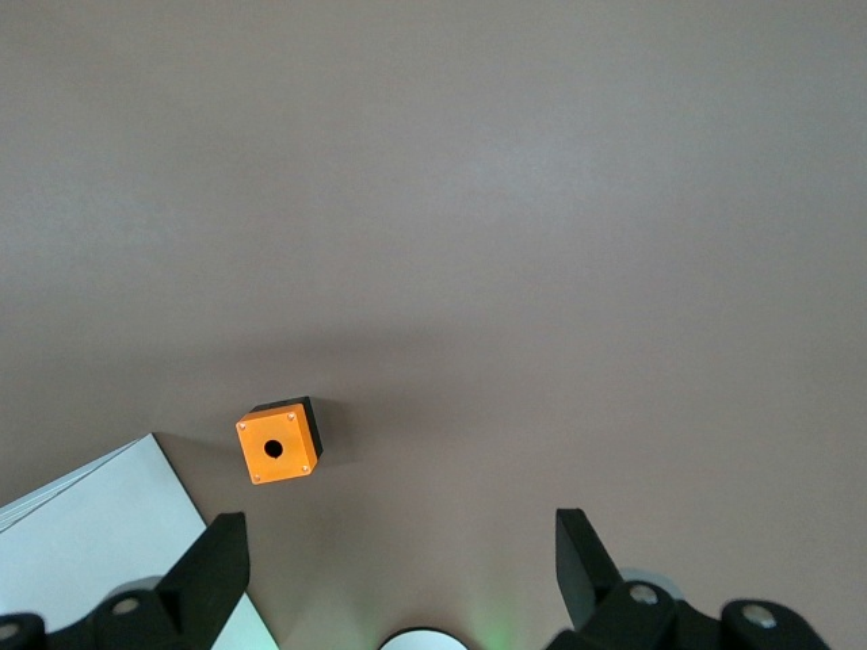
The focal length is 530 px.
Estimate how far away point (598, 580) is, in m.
0.114
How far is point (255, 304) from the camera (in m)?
0.639
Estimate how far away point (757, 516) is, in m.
0.672
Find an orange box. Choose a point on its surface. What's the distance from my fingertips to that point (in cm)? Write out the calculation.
Where the fingertips would meet: at (402, 517), depth: about 16.4 cm
Orange box: at (278, 432), depth: about 60.0 cm
Forward = object depth - fingertip depth = 60.0 - 16.4 = 43.6 cm
Right of the fingertips: about -17.1 cm
Down from the fingertips: about 6.1 cm
Total distance = sqrt(forward^2 + right^2 + down^2) = sqrt(43.6^2 + (-17.1)^2 + 6.1^2) = 47.2 cm
